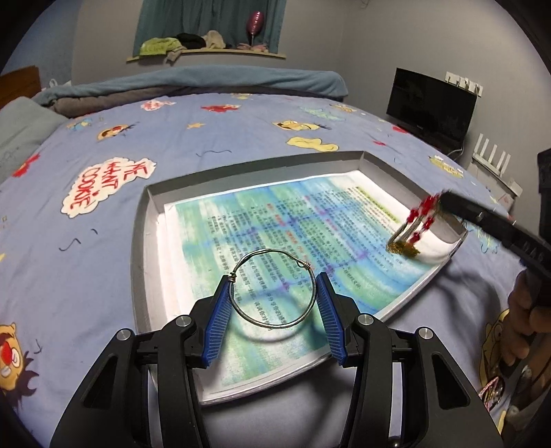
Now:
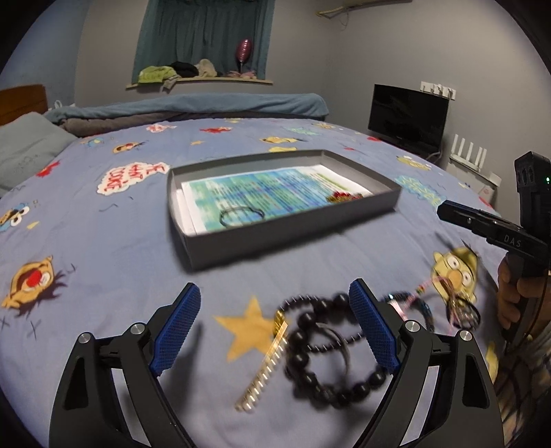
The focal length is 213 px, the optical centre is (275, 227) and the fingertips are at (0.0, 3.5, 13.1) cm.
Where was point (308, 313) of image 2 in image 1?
out of view
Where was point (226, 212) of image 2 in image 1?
[231, 279]
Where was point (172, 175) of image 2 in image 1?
[148, 195]
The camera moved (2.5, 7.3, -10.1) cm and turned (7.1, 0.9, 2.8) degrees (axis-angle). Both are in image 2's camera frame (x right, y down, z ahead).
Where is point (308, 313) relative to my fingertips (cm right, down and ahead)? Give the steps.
Match in image 1: out of view, so can't triangulate
Depth by eye ≈ 13.2 cm
Right of the camera ≈ 2.2 cm
Down from the camera ≈ 5.7 cm
From the fingertips = (right, down, depth) - fingertips = (2.2, 5.7, 13.2) - (0.0, 3.5, 13.1) = (2.2, 2.2, 0.1) cm
Between the fingers? no
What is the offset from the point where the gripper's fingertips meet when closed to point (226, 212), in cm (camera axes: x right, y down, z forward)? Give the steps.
Match in image 1: (231, 279)
Lens distortion: small
Without the rotation = (231, 279) rotated by (-7.1, -0.9, -2.8) degrees = (229, 311)
Parallax in y = 311 - 212 = 99 px
Pixels from centre = 311 - 227 = 84 px
Depth = (focal length × move down - pixels from centre × move ahead) / parallax = (213 × 7.3 - 84 × (-10.1)) / 99 = (1554.9 - (-848.4)) / 99 = 2403.3 / 99 = 24.3 cm
Right of the camera ≈ -5.7 cm
Down from the camera ≈ -1.8 cm
From the fingertips = (right, down, depth) - fingertips = (-5.7, -1.8, 24.3) - (0.0, 3.5, 13.1) = (-5.7, -5.3, 11.2) cm
Between the fingers? no
